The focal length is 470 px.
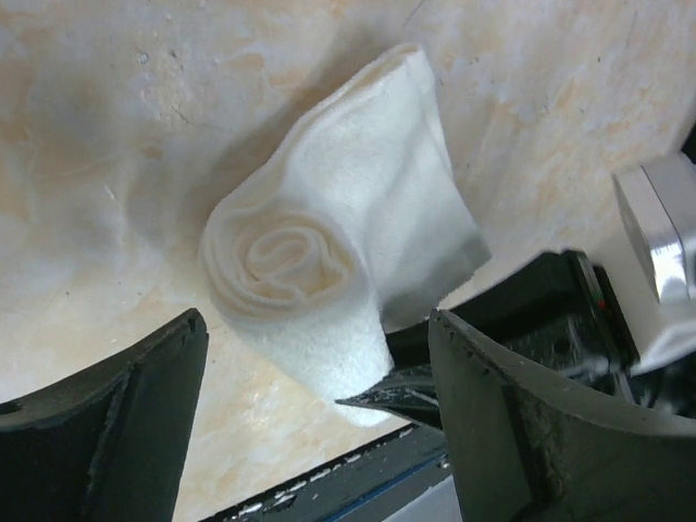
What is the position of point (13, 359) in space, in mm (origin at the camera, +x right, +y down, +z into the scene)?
(-115, 34, 152)

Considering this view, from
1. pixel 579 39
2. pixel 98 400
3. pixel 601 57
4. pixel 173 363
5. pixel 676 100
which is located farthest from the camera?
pixel 676 100

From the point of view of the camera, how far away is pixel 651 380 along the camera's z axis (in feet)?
0.70

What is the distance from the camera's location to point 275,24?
0.16 metres

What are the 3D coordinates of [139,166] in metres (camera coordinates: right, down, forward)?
(-0.070, -0.031, 0.152)

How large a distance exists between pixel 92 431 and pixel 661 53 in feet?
1.58

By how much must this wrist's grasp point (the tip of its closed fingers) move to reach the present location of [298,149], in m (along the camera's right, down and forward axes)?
(-0.009, -0.062, 0.029)

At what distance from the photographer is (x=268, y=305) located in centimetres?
17.2

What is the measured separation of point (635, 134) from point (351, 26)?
36.9 centimetres

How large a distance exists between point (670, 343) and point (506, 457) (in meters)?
0.13

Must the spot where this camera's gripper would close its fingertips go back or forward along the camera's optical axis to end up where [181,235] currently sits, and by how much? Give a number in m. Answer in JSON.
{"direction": "forward", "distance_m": 0.025}

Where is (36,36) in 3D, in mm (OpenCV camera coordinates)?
(-83, -59, 118)

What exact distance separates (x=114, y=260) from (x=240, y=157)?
0.06 metres

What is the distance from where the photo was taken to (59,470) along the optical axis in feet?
0.21

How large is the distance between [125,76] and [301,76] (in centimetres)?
6.6

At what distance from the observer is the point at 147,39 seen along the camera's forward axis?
5.36 inches

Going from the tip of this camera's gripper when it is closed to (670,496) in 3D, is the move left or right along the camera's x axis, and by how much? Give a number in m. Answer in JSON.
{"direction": "right", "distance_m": 0.046}

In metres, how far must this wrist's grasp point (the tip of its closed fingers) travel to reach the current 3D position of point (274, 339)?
0.04

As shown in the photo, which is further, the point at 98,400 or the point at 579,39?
the point at 579,39

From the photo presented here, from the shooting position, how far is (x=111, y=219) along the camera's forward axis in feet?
0.50

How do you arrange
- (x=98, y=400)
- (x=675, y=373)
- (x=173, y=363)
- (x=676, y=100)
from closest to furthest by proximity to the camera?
(x=98, y=400) → (x=173, y=363) → (x=675, y=373) → (x=676, y=100)

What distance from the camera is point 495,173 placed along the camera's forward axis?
0.31m

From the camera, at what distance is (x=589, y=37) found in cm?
30.8

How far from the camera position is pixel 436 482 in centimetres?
50.9

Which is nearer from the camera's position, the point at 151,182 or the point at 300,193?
the point at 151,182

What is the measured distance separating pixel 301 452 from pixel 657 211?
24.4cm

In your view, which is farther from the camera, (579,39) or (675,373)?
(579,39)
